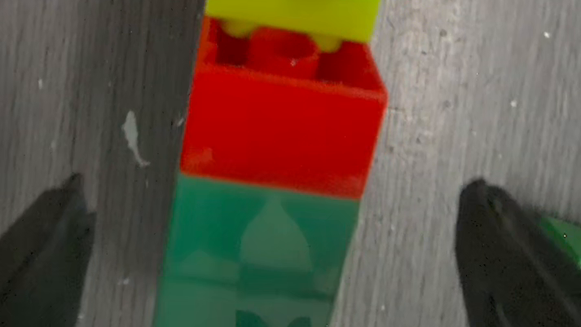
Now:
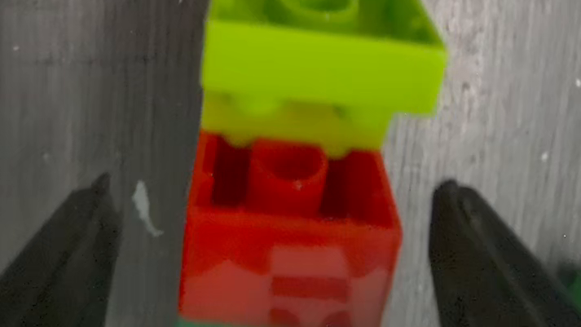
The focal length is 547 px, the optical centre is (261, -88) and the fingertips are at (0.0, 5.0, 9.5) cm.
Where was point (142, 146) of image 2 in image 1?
[134, 77]
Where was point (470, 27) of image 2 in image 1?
out of view
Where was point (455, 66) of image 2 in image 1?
[433, 11]
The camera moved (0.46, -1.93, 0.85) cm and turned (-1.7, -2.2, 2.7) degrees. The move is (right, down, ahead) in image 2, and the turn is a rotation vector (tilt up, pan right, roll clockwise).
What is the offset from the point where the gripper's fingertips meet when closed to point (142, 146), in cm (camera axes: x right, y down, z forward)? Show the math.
Match in image 1: (134, 77)
Lens distortion: small
With the camera's turn undone = (134, 77) rotated by (1.7, 2.2, -2.7) degrees = (164, 63)
Disparity in y = 63 - 146 = -83 px
Pixels from centre = 63 - (-88) = 151 px
Depth = (focal length * move down - pixels from centre * move ahead) / disparity = (547 * (-1.93) - 151 * 0.85) / (-83) = (-1055.71 - 128.35) / (-83) = -1184.06 / (-83) = 14.3 cm
Right of the camera ≈ -3.1 cm
Down from the camera ≈ 5.7 cm
From the fingertips = (right, down, depth) - fingertips = (-3.1, 5.7, 14.3) - (0.0, 5.0, 9.5) = (-3.1, 0.7, 4.8) cm
Between the fingers? no
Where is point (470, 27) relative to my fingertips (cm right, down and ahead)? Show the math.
Match in image 1: out of view, so can't triangulate
Depth by eye ≈ 14.9 cm
Right of the camera ≈ 5.7 cm
Down from the camera ≈ 2.9 cm
From the fingertips = (right, down, depth) - fingertips = (5.7, 2.9, 14.9) - (0.0, 5.0, 9.5) = (5.7, -2.1, 5.4) cm
Between the fingers? no
